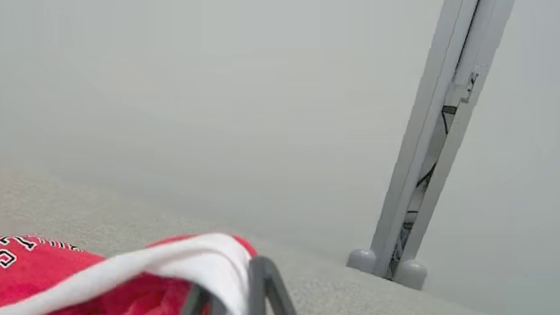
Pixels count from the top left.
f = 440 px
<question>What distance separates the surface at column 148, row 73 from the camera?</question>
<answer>Approximately 685 mm.</answer>
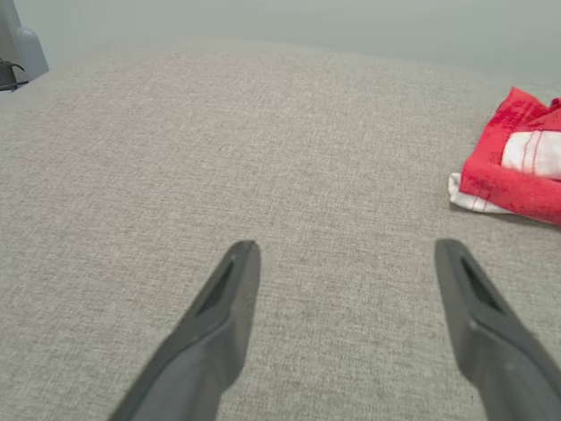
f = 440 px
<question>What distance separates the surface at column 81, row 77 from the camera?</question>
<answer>Approximately 380 mm.</answer>
